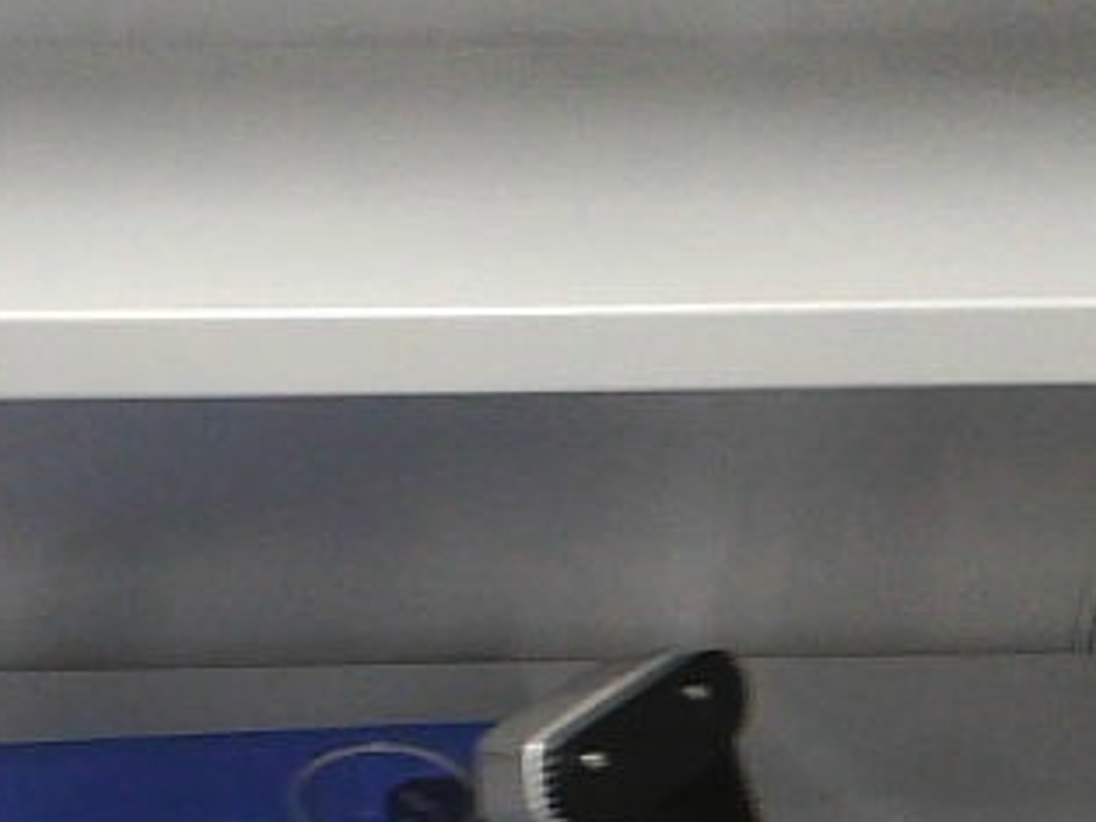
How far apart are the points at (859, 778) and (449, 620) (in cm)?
19.9
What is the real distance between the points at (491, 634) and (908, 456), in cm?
20.5
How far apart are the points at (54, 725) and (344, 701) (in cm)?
12.8
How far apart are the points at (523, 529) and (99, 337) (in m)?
0.448
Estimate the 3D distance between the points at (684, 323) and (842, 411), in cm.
42.9
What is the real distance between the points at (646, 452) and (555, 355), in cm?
41.7
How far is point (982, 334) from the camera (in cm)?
37.2
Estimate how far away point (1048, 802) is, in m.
0.703
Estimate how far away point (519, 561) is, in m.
0.794
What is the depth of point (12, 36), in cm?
68.2
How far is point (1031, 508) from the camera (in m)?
0.797
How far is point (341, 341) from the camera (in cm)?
36.4
